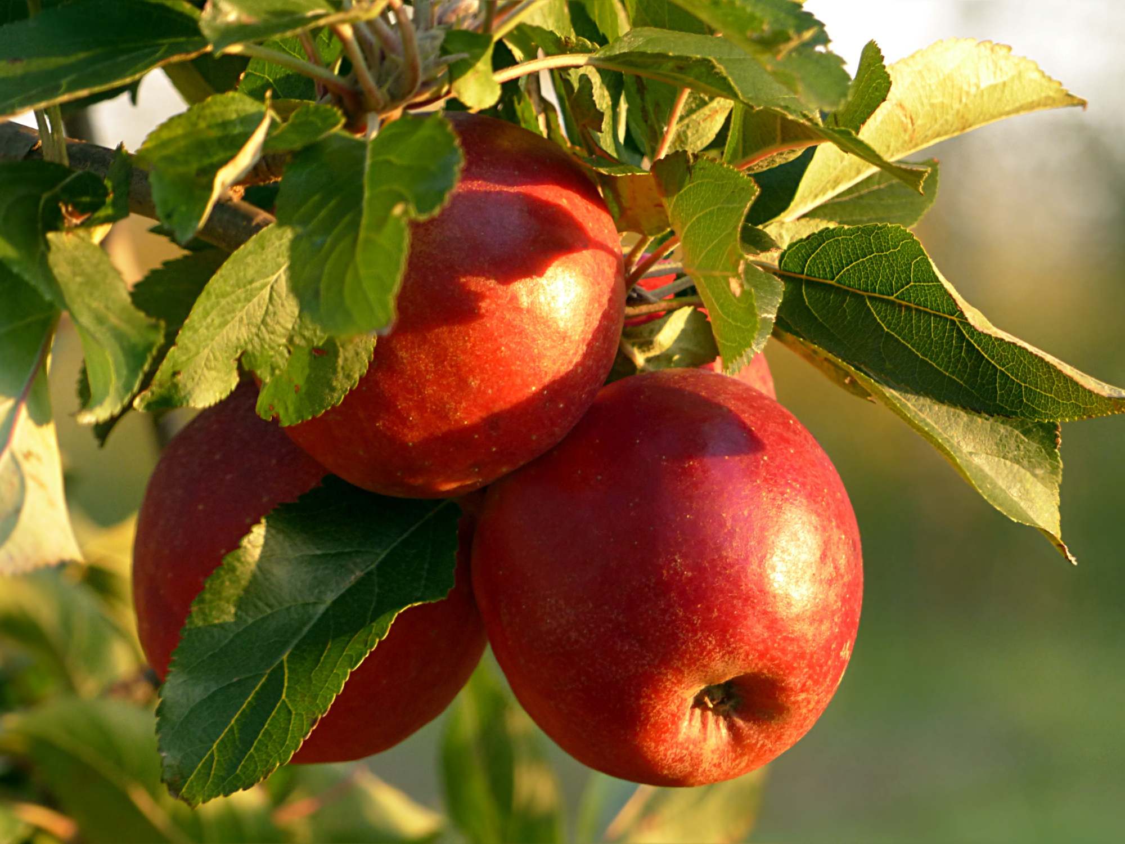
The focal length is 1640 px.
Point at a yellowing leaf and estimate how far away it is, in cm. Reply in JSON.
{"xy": [934, 110], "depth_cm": 32.7}
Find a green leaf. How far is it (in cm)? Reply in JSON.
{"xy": [292, 629], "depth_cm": 29.1}
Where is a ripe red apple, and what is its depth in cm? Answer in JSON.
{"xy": [671, 582], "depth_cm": 28.6}
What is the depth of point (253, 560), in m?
0.294
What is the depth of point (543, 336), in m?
0.273
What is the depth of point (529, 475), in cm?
30.2
